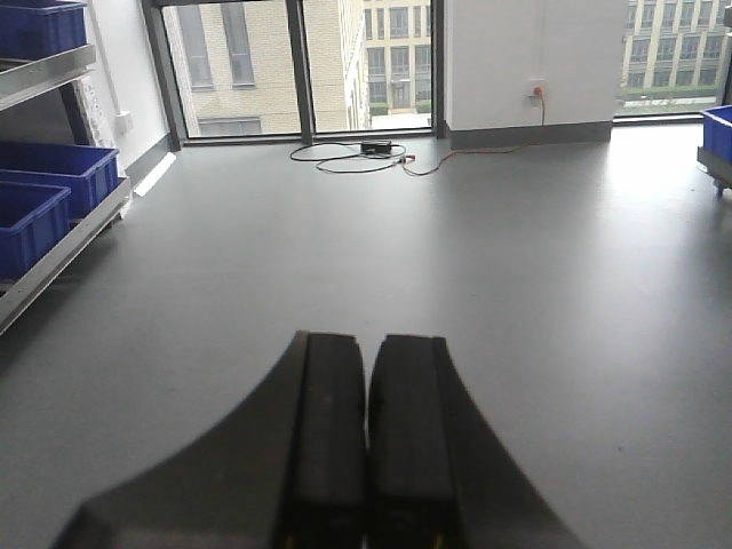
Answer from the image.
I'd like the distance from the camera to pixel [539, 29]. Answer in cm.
I'd estimate 286.1 cm.

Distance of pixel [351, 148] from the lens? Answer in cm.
About 325.4 cm.

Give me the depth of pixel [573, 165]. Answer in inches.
Close to 108.2 in.

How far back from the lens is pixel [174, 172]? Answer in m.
Roughly 3.073 m from the viewpoint.

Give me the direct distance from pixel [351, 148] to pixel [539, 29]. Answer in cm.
Close to 114.5 cm.

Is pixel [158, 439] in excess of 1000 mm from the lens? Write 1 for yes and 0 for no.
1

